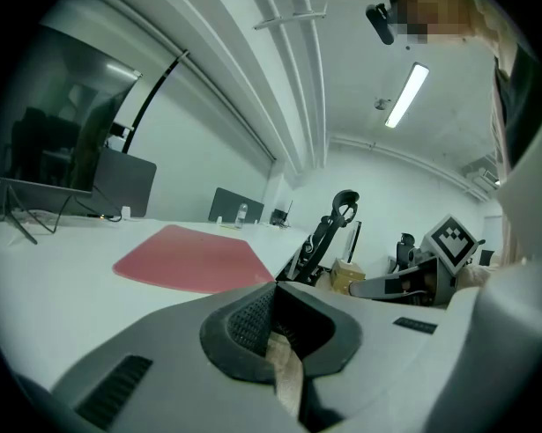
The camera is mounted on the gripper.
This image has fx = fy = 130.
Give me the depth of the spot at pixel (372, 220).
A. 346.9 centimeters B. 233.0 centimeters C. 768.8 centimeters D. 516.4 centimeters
B.
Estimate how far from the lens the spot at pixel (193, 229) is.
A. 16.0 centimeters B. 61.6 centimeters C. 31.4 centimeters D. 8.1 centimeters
B.
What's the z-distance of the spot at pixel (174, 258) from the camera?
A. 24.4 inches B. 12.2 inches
B.
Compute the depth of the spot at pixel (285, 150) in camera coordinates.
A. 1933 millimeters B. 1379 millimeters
A.
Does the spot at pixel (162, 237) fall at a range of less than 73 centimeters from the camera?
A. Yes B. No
A.
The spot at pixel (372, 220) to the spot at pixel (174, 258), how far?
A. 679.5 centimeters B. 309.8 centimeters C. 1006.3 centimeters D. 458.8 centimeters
B.
